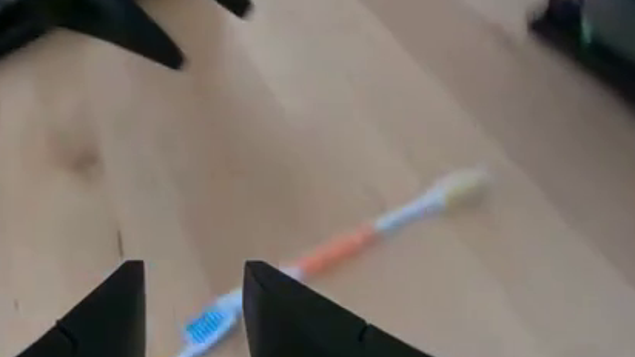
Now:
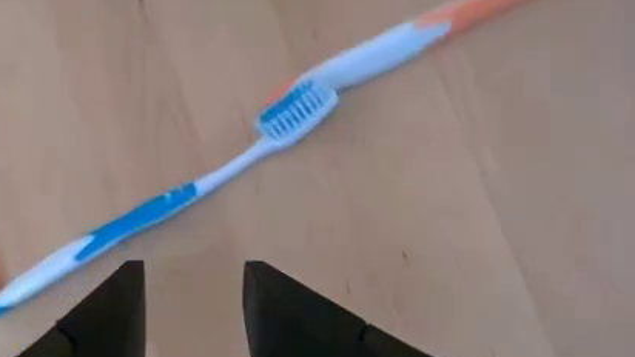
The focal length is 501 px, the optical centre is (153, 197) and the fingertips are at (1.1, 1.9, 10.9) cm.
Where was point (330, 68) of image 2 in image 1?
[229, 298]
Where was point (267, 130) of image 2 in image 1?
[190, 338]
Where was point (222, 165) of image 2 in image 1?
out of view
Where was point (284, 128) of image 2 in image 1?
[201, 337]
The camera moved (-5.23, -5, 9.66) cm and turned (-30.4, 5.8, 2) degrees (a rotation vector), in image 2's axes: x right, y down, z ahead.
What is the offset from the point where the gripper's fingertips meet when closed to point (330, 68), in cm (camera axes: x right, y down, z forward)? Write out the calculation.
Same point in image 1: (229, 298)
Lens distortion: small
Corrected for the turn = (229, 298) rotated by (30.4, -5.8, -2) degrees = (177, 23)
Disparity in x = 177 − 330 = -153 px
Pixels from centre = 177 − 153 = 24 px
Depth = (focal length × move right − pixels from centre × move ahead) ÷ disparity = (501 × (-5.23) − 24 × 9.66) ÷ (-153) = (-2620.23 − 231.84) ÷ (-153) = -2852.07 ÷ (-153) = 18.6 cm
Right of the camera = (x − centre x) × depth ÷ focal length = (330 − 153) × 18.6 ÷ 501 = 6.6 cm
Down from the camera = (y − centre y) × depth ÷ focal length = (68 − 197) × 18.6 ÷ 501 = -4.8 cm
From the fingertips = (right, down, depth) − fingertips = (6.6, -4.8, 18.6) − (1.1, 1.9, 10.9) = (5.5, -6.7, 7.7) cm
Between the fingers? no
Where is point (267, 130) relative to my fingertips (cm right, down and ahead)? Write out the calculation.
Same point in image 1: (190, 338)
Lens distortion: small
Corrected for the turn = (190, 338) rotated by (30.4, -5.8, -2) degrees = (138, 65)
Disparity in x = 138 − 267 = -129 px
Pixels from centre = 138 − 153 = -15 px
Depth = (focal length × move right − pixels from centre × move ahead) ÷ disparity = (501 × (-5.23) − (-15) × 9.66) ÷ (-129) = (-2620.23 − (-144.9)) ÷ (-129) = -2475.33 ÷ (-129) = 19.2 cm
Right of the camera = (x − centre x) × depth ÷ focal length = (267 − 153) × 19.2 ÷ 501 = 4.4 cm
Down from the camera = (y − centre y) × depth ÷ focal length = (130 − 197) × 19.2 ÷ 501 = -2.6 cm
From the fingertips = (right, down, depth) − fingertips = (4.4, -2.6, 19.2) − (1.1, 1.9, 10.9) = (3.3, -4.5, 8.3) cm
Between the fingers? no
